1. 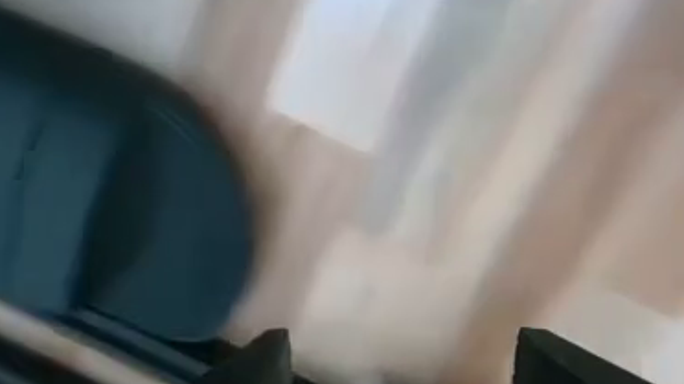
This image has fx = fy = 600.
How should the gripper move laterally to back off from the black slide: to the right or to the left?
right
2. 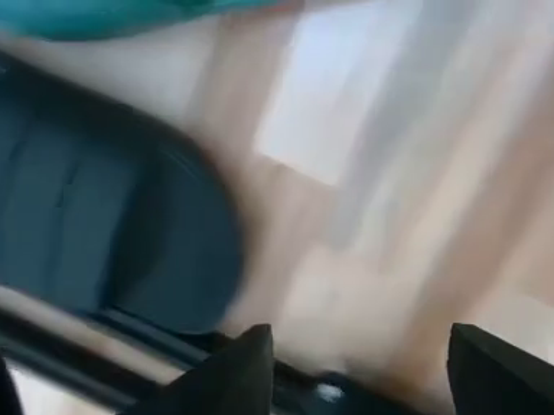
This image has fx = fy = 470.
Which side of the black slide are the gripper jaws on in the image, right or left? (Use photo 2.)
right
